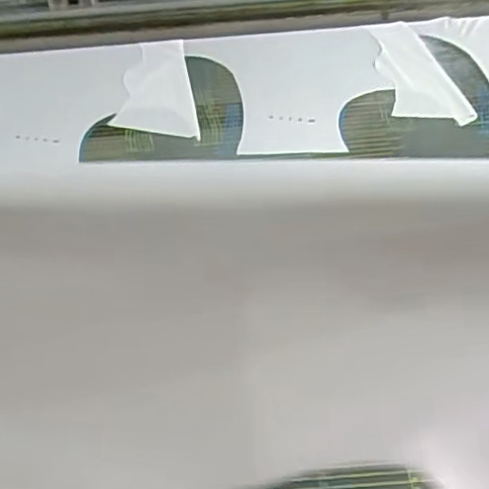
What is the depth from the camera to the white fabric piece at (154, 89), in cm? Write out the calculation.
Edge pixels: (158, 42), (157, 133)
Actual size across the line of sight: about 15.4 cm
Size in pixels = sqrt((158 - 157)^2 + (133 - 42)^2) = 91 px
Focal length: about 600 px
Distance from the camera = focal length * actual size / size in pixels = 600 * 15.4 / 91 = 101.5 cm
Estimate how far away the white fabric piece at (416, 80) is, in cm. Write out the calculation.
Edge pixels: (384, 25), (460, 125)
Actual size across the line of sight: about 20.8 cm
Size in pixels = sqrt((460 - 384)^2 + (125 - 25)^2) = 126 px
Distance from the camera = focal length * actual size / size in pixels = 600 * 20.8 / 126 = 99.0 cm
